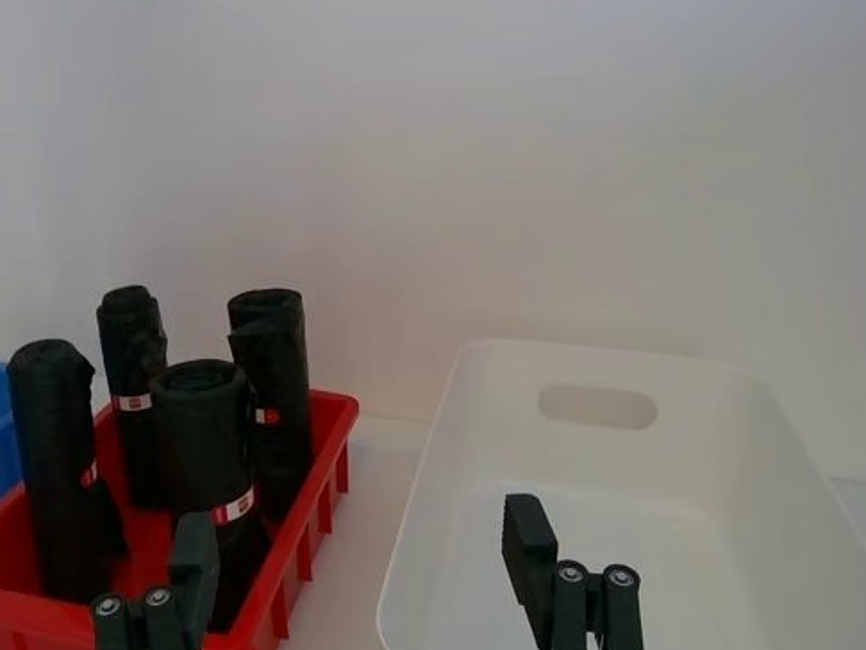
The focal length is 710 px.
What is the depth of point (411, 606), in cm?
35.3
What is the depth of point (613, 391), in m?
0.481
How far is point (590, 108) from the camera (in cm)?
47.7
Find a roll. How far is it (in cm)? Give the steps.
Pixel: (79, 533)
Opposite edges: (25, 478), (95, 466)
Apparent span = √((95 − 25)² + (478 − 466)²) = 71 px
Actual span ≈ 3.7 cm
Depth = focal length × actual span ÷ apparent span = 710 × 3.7 ÷ 71 = 37.0 cm
